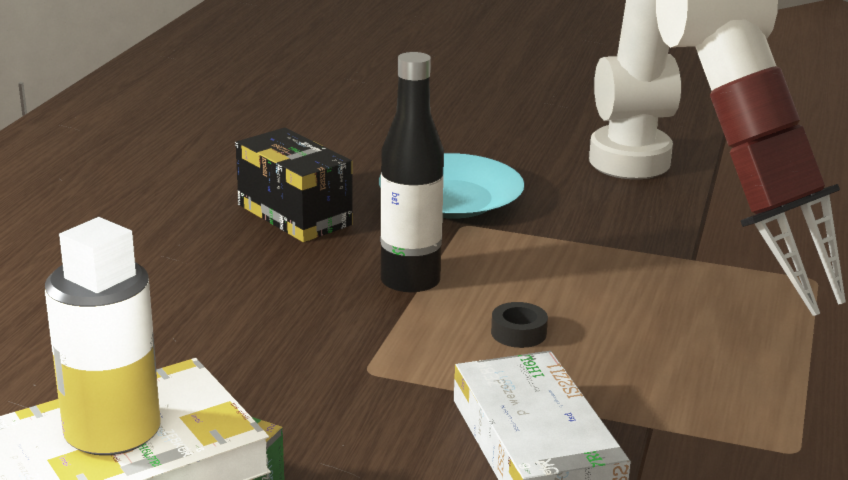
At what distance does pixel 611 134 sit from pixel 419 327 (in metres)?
0.447

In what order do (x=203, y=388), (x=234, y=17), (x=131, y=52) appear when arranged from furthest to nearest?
(x=234, y=17) → (x=131, y=52) → (x=203, y=388)

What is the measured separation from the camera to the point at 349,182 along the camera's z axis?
1414 mm

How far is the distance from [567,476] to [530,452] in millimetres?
35

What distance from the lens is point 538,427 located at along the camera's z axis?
40.98 inches

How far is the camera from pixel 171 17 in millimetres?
3555

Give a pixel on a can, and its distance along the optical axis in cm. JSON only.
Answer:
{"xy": [104, 363], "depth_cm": 86.1}

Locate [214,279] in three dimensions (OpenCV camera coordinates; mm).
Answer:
(-208, 39, 1325)

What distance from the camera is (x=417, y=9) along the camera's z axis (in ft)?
7.042

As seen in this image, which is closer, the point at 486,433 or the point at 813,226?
the point at 486,433

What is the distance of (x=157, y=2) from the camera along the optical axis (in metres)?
3.517

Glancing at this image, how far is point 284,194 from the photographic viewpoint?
4.594 ft

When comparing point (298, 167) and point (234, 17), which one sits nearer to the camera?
point (298, 167)

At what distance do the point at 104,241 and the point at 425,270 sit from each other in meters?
0.504

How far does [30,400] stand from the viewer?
1128mm

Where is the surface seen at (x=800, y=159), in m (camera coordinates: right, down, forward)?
(0.319, -0.068, 1.130)

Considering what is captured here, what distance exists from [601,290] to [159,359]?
1.426 feet

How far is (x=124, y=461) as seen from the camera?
89.2cm
